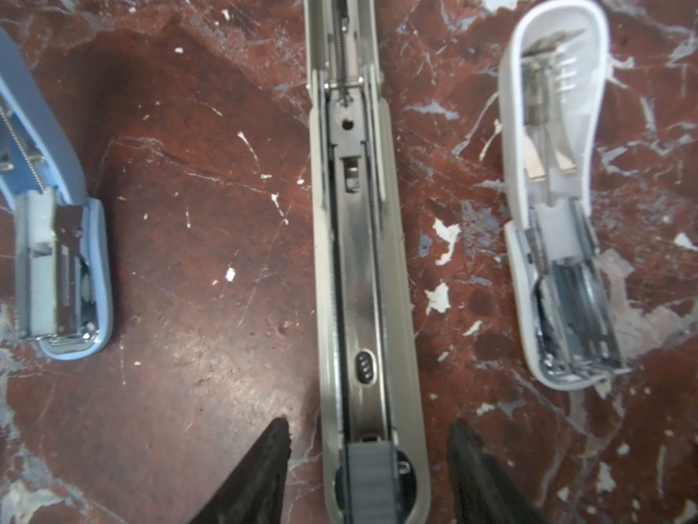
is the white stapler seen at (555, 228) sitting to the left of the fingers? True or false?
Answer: false
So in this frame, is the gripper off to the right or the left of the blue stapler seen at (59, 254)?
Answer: right
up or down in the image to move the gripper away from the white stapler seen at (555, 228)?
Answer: down
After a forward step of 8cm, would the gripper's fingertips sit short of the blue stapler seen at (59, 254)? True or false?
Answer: false
